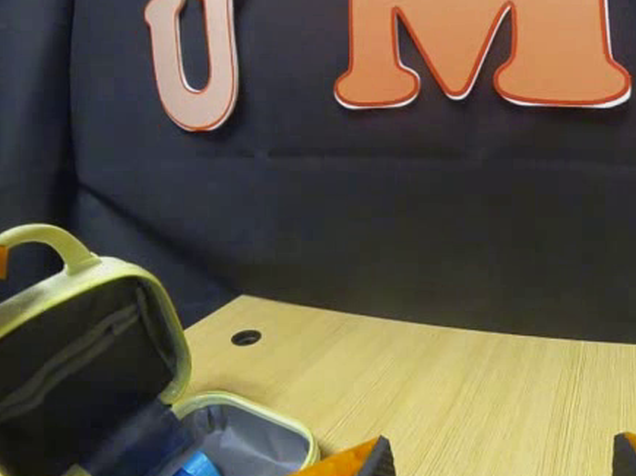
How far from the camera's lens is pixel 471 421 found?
0.483 m

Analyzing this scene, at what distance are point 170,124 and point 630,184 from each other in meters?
0.731

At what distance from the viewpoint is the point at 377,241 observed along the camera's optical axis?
65.6cm

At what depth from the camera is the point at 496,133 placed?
48.1 cm

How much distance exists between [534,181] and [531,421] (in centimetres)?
31.7

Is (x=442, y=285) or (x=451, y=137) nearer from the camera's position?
(x=451, y=137)

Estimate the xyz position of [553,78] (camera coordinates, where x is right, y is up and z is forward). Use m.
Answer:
(0.228, 0.192, 0.411)

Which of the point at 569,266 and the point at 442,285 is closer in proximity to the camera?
the point at 569,266

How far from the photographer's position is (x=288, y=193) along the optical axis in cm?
70.2

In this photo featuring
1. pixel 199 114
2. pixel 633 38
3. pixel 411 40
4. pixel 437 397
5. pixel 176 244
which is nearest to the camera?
pixel 633 38

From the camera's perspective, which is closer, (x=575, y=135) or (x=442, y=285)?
(x=575, y=135)

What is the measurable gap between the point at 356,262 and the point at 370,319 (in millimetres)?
124

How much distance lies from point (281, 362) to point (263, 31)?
53.7 centimetres

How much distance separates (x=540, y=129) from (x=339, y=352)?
17.87 inches

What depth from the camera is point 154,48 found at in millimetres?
761

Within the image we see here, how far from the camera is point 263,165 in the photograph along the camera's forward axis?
705mm

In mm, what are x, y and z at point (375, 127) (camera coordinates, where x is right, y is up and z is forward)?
(65, 154, 567)

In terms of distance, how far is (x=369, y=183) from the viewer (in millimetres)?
613

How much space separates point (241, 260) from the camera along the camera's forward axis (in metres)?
0.843

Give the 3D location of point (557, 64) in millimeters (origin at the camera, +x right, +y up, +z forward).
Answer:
(229, 206, 402)

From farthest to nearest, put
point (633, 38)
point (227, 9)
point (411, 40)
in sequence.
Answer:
point (227, 9), point (411, 40), point (633, 38)

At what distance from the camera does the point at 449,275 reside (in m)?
0.618

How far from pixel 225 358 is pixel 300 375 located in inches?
5.87
